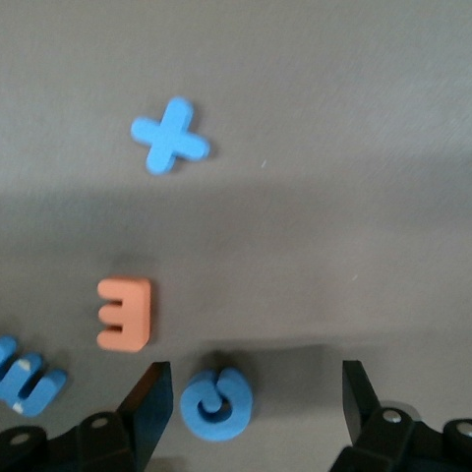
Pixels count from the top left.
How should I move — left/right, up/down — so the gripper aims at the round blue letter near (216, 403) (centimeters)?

Left 1.8 centimetres / down 1.5 centimetres

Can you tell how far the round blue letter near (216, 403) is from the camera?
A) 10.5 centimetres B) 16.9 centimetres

B)

